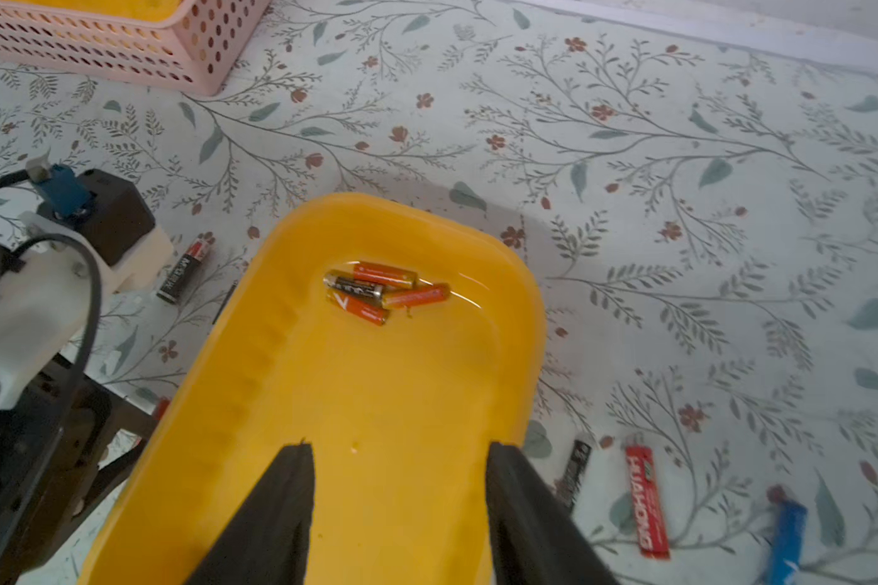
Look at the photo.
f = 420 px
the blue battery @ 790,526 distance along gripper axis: 2.6 inches
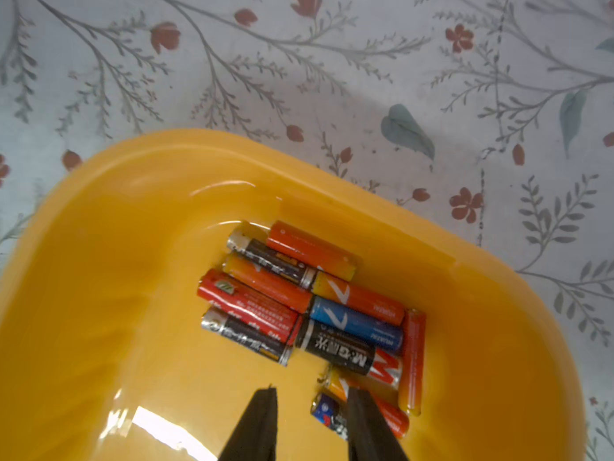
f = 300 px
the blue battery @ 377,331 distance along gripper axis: 1.6 inches
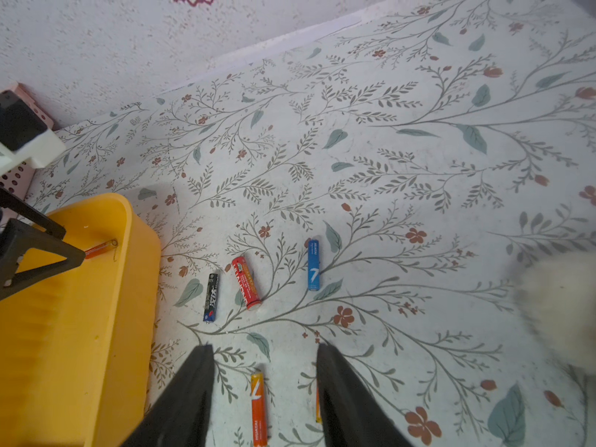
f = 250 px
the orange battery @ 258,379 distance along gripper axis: 2.4 inches
